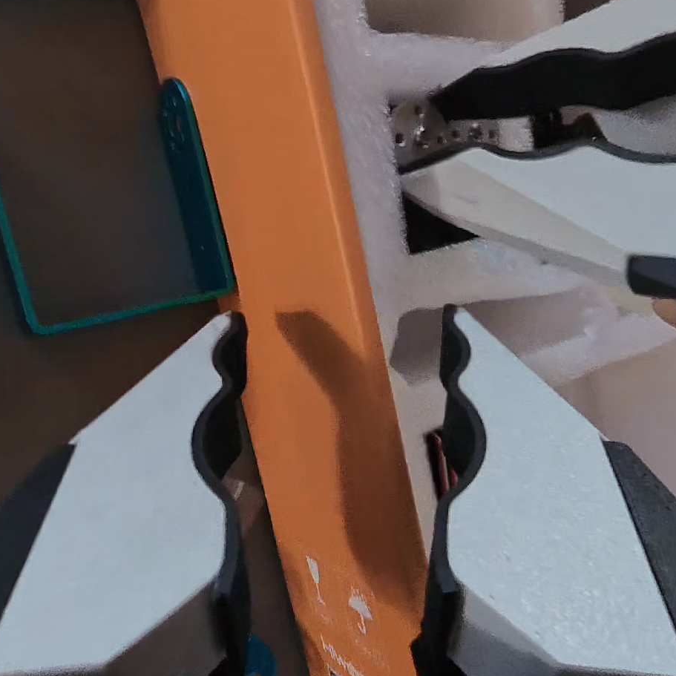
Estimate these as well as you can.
- Which has the larger distance to the camera, the point at (83, 569) or the open orange box seen at (251, 119)?
- My answer is the open orange box seen at (251, 119).
- Give me the range from the camera to the point at (94, 47).
- Looks like 7.3 inches.
- How far is the point at (484, 545) from the open orange box seen at (251, 119)?
- About 4.6 inches, straight-line.
- how far away is the point at (60, 377) from the camera in this shot
- Somewhere near 7.0 inches.
- I'd like to know which is nearer the camera: the point at (484, 545) or the point at (593, 194).
- The point at (484, 545), by the look of it.
- please estimate depth for the point at (664, 203)
- Somewhere near 4.4 inches.
- Work out how far the point at (56, 507) is from the camera's viewpoint.
- Somewhere near 3.2 inches.
